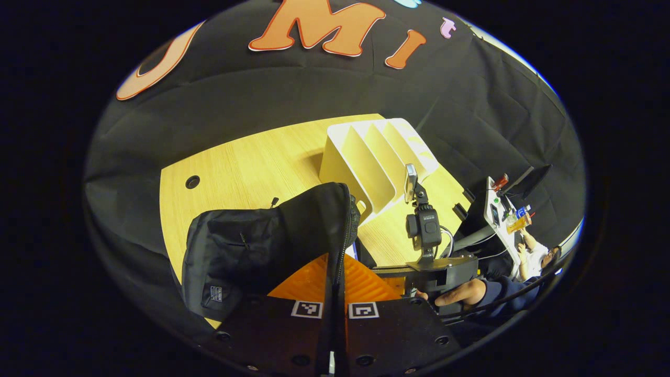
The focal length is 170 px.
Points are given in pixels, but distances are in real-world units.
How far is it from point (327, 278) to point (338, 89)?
0.71 m

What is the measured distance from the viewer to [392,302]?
0.06m

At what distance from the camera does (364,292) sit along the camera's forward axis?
8.2cm

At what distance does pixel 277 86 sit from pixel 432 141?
1.09 meters

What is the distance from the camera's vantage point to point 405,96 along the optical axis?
758 mm

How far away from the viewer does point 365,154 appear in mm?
417

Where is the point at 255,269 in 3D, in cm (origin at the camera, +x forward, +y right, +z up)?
(26.6, -15.0, -16.9)

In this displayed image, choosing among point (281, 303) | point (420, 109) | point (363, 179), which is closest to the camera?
point (281, 303)

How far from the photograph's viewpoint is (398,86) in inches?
25.73

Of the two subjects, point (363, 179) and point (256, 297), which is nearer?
point (256, 297)

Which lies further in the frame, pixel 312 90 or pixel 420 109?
pixel 420 109

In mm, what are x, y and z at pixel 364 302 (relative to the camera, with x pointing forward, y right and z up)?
(65, 15, -62)

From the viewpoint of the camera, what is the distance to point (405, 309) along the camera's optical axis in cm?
5.5

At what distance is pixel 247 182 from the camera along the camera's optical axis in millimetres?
453

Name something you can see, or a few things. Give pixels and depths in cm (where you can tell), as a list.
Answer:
- cream bookshelf (366, 162): 42.3 cm
- black schoolbag (246, 251)
- light wooden desk (246, 162): 49.2 cm

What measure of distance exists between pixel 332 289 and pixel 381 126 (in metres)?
0.53

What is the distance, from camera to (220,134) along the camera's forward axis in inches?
18.27

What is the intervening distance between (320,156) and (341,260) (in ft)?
1.65
